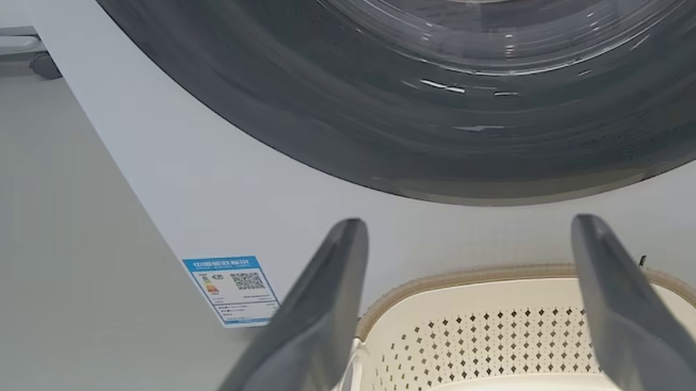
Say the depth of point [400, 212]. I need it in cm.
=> The camera is 41 centimetres from point [400, 212].
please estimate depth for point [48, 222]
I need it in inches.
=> Around 30 inches.
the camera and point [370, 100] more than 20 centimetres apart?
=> yes
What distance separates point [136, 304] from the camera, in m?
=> Its depth is about 0.64 metres.
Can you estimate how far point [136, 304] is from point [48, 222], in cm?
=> approx 22 centimetres
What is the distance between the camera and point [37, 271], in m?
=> Roughly 0.71 metres from the viewpoint.
